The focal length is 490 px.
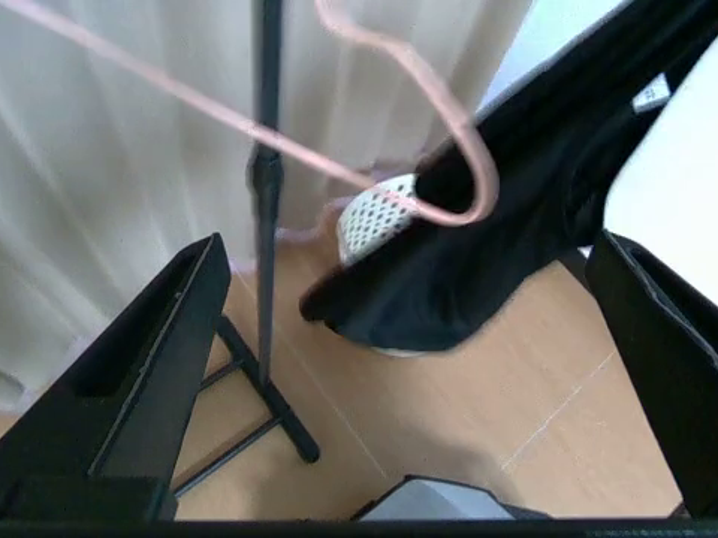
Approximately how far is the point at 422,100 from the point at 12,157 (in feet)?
2.455

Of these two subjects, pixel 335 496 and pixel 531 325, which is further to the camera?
pixel 531 325

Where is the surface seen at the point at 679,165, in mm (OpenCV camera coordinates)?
(720, -234, 1075)

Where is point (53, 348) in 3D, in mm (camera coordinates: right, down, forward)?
(-632, 165, 1031)

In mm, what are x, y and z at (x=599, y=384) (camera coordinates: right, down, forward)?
(665, 322, 1340)

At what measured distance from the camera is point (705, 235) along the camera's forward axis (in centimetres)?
111.0

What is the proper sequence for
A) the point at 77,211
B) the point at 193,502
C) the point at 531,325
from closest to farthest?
the point at 77,211 < the point at 193,502 < the point at 531,325

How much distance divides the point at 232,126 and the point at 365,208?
1.250 ft

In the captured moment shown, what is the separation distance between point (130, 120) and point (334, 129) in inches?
15.72

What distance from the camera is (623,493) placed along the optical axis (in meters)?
1.199

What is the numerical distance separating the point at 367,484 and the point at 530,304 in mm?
698

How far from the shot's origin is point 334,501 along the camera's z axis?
1.084 m

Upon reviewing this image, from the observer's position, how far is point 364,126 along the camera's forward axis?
3.327ft

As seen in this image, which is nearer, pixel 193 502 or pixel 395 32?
pixel 395 32

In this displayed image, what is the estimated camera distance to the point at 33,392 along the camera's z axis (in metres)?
1.079

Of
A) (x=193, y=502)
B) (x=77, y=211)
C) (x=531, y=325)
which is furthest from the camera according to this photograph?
(x=531, y=325)

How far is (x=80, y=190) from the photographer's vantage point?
72.6cm

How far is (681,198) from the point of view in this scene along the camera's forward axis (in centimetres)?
110.8

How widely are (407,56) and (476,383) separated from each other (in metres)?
0.820

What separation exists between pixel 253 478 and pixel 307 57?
0.861 m

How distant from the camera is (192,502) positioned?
1.038m

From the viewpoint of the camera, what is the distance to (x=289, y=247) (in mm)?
1377

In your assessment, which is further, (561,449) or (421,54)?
(561,449)
